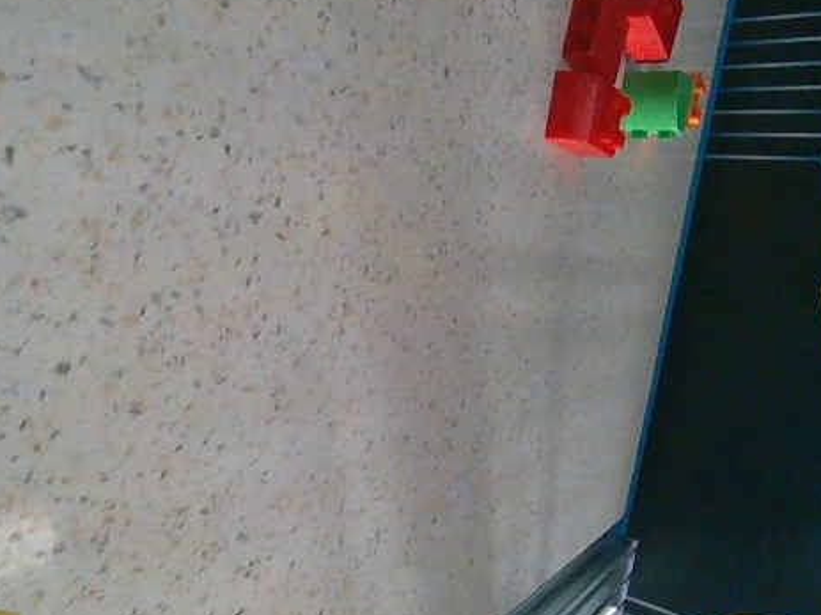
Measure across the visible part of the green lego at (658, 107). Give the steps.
True size: about 3.4 cm
Edge pixels: (658, 71), (658, 135)
Apparent size = 135 - 71 = 64 px
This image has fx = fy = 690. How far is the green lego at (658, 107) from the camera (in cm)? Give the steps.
Distance = focal length * true size / apparent size = 690 * 3.4 / 64 = 36.7 cm
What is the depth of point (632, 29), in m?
0.354
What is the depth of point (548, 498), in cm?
45.5
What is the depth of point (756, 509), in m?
0.615
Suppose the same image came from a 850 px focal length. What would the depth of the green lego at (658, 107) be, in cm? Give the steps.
Distance = focal length * true size / apparent size = 850 * 3.4 / 64 = 45.2 cm
